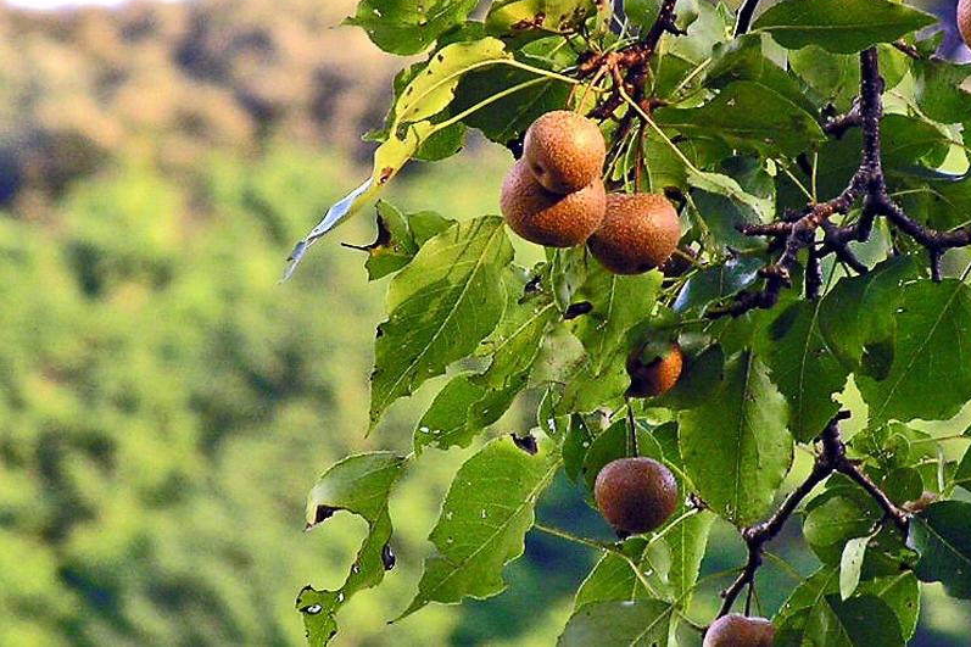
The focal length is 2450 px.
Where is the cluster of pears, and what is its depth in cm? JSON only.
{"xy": [584, 201], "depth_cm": 89.3}
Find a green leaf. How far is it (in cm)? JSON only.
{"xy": [406, 130], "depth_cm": 89.0}
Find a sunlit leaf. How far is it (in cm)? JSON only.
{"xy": [484, 522], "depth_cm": 108.7}
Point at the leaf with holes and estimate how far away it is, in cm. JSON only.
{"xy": [374, 552], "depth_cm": 105.5}
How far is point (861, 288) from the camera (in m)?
0.947
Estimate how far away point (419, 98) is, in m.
0.885
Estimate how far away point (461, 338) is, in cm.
96.8
